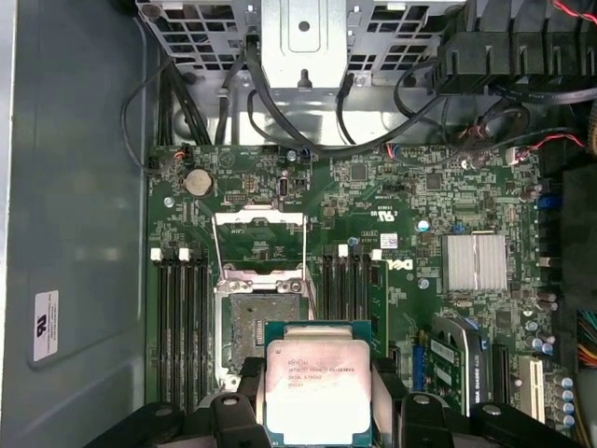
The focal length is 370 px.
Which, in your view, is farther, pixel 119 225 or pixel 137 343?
pixel 137 343

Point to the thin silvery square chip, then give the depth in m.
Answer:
[317, 386], 0.152 m

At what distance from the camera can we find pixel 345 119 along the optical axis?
302 millimetres

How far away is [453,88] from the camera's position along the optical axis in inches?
9.25

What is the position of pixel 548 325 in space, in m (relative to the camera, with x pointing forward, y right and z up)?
(0.281, 0.194, -0.074)

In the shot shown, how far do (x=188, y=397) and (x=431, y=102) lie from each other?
0.28 m

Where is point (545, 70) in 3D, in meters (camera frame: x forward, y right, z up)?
(0.217, 0.148, 0.093)

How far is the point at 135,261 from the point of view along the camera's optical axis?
26.8cm

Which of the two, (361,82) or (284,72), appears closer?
(284,72)

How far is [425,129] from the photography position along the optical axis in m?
0.30

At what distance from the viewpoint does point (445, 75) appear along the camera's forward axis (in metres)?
0.22

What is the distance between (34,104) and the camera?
15.4 cm

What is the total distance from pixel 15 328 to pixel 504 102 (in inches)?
12.69

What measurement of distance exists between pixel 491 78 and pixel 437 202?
0.10m

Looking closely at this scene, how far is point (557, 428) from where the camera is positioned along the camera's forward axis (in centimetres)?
27.6

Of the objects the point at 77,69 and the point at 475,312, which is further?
the point at 475,312

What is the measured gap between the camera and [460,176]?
0.29 metres

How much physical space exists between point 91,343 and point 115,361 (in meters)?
0.04
